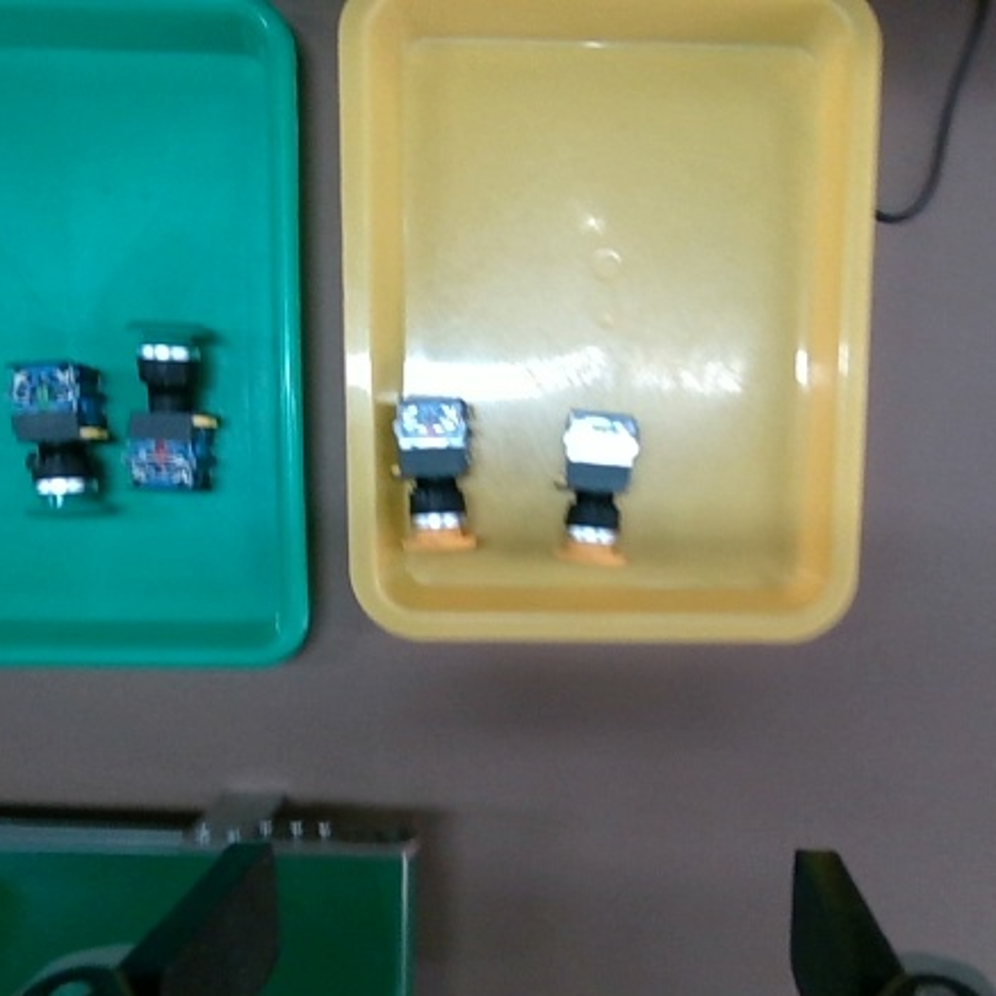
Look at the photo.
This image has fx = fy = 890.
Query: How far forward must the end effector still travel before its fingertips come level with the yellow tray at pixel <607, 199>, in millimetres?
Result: 327 millimetres.
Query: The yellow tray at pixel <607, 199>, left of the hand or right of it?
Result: Right.
